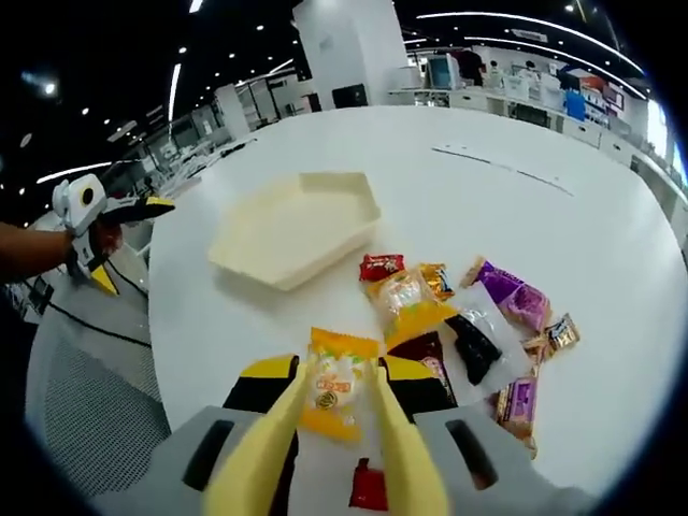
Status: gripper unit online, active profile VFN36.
Query: In this photo, does pixel <244, 357> lie less than 30 cm from the point the shot was taken from? Write 1 for yes and 0 for no.
Result: 1
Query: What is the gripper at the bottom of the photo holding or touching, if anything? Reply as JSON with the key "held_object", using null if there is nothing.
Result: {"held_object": "small snack in a yellow and clear wrapper"}
Query: What depth would a depth sensor at the camera report for the table at <237, 323>? (Unit: cm) Round it.
Result: 20 cm.
Query: Estimate the camera's range to pixel <181, 223>. (Unit: cm) Round it.
Result: 46 cm.
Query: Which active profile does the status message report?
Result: Profile VFN36
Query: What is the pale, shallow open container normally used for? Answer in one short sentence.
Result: It is normally used for holding or carrying small items.
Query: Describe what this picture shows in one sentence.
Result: A fisheye view shows a gripper over a white table scattered with wrapped snacks beside a pale tray, with a second gripper at the left and a bright office behind.
